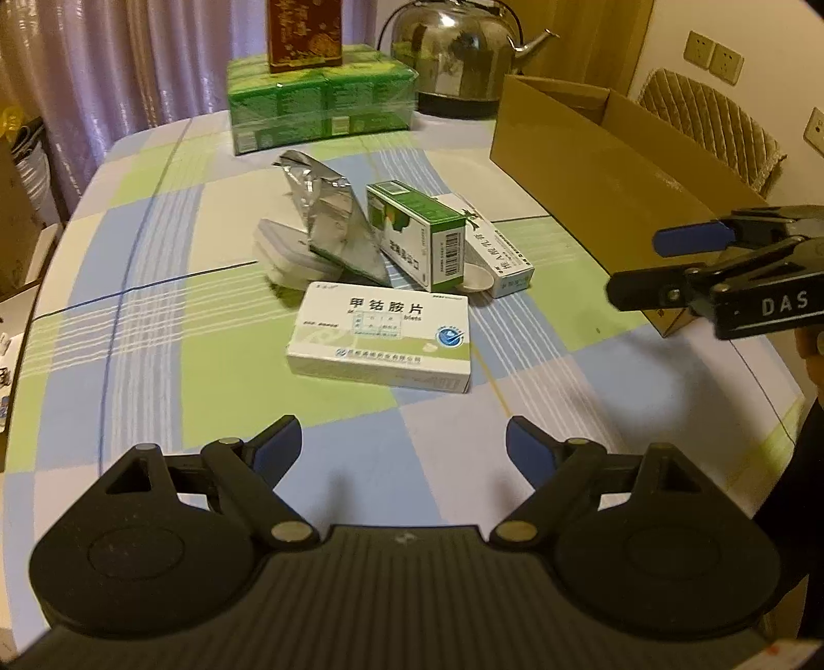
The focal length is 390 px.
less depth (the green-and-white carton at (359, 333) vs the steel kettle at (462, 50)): the green-and-white carton
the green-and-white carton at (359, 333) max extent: 11.5 cm
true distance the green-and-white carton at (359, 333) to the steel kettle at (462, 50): 52.1 cm
